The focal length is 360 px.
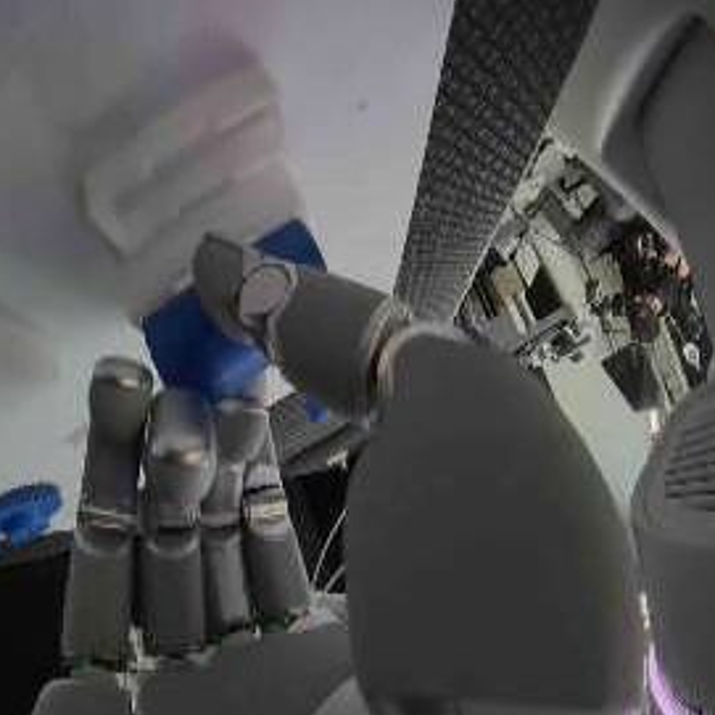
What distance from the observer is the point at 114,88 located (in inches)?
2.52

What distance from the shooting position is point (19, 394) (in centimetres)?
11.1

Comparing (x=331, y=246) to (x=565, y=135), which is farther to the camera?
(x=565, y=135)

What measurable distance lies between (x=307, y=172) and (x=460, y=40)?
70mm

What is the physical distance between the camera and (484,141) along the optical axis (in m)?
0.175

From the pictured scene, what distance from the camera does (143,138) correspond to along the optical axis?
3.08 inches

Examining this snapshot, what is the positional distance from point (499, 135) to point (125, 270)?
188 millimetres

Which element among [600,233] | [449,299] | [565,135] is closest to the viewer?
[565,135]

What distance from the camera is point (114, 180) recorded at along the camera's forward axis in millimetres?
80

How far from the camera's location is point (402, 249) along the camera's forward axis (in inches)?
8.97

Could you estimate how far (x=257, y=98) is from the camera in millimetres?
91

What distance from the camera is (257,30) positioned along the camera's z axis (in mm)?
75

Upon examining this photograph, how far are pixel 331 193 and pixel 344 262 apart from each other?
0.053 m

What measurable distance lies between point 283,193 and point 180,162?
4.5cm

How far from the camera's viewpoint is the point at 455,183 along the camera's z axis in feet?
0.651

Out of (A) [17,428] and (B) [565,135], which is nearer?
(A) [17,428]

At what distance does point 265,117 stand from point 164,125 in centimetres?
3.0

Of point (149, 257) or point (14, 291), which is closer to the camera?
point (14, 291)

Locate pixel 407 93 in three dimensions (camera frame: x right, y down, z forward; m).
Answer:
(0.020, -0.078, 0.121)

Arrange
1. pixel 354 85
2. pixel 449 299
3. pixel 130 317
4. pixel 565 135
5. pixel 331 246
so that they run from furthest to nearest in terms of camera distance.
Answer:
pixel 449 299
pixel 565 135
pixel 331 246
pixel 130 317
pixel 354 85

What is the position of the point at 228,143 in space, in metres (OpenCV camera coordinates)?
(-0.037, -0.052, 0.096)

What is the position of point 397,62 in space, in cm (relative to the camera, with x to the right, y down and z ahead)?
(1.5, -7.9, 10.7)

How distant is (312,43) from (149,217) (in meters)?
0.064
